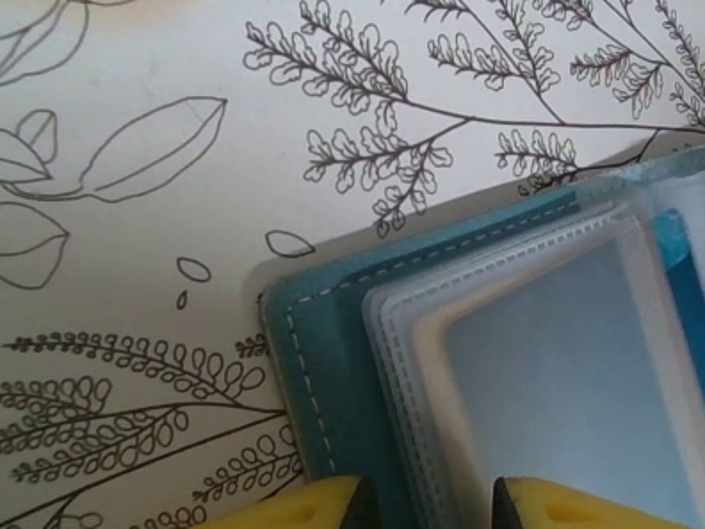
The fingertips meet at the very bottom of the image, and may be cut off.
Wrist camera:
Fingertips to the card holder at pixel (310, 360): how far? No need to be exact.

1 inch

